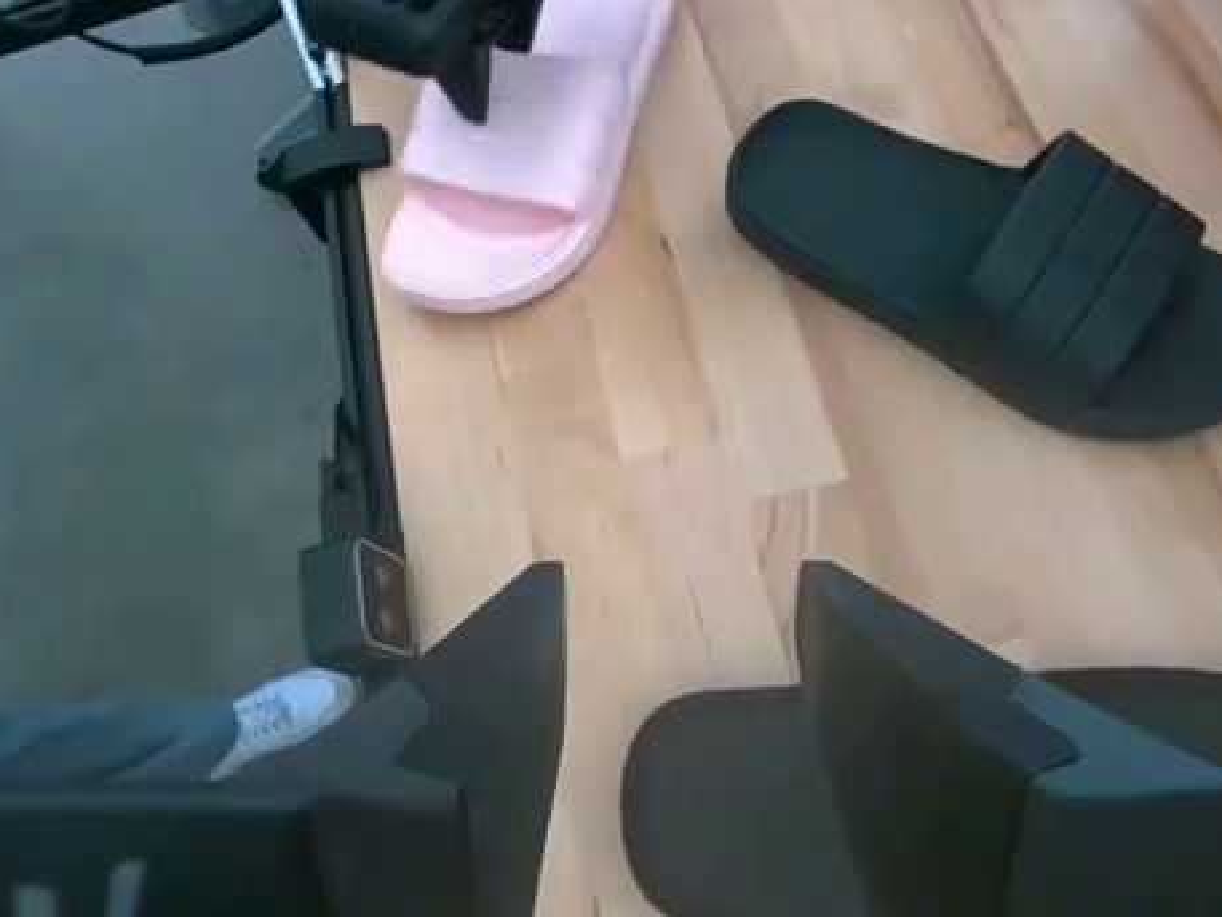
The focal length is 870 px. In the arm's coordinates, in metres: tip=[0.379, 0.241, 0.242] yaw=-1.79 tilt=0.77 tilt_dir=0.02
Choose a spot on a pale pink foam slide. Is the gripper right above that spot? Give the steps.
Pale pink foam slide: pixel (514, 180)
Going straight down, the gripper lands at: (780, 723)
Error right in the picture ≈ -0.106 m
Error up in the picture ≈ 0.246 m
Picture right, in the arm's axes = (cos(yaw), sin(yaw)) = (cos(-1.79), sin(-1.79)) = (-0.217, -0.976)
Picture up, in the arm's axes = (-sin(yaw), cos(yaw)) = (0.976, -0.217)
Move = error right × picture right + error up × picture up = -0.106 × (-0.217, -0.976) + 0.246 × (0.976, -0.217) = (0.263, 0.050) m
Target = tip + move = (0.379, 0.241) + (0.263, 0.050) = (0.642, 0.291) m
Length of the move = √(0.263² + 0.050²) = 0.268 m
Lined up (within 0.02 m)? 0.268 ≥ 0.02, so no
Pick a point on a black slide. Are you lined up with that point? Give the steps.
Black slide: pixel (1036, 271)
Going straight down, the gripper lands at: (780, 723)
Error right in the picture ≈ 0.108 m
Error up in the picture ≈ 0.159 m
Picture right, in the arm's axes = (cos(yaw), sin(yaw)) = (cos(-1.79), sin(-1.79)) = (-0.217, -0.976)
Picture up, in the arm's axes = (-sin(yaw), cos(yaw)) = (0.976, -0.217)
Move = error right × picture right + error up × picture up = 0.108 × (-0.217, -0.976) + 0.159 × (0.976, -0.217) = (0.132, -0.140) m
Target = tip + move = (0.379, 0.241) + (0.132, -0.140) = (0.511, 0.101) m
Length of the move = √(0.132² + (-0.140)²) = 0.192 m
Lined up (within 0.02 m)? 0.192 ≥ 0.02, so no
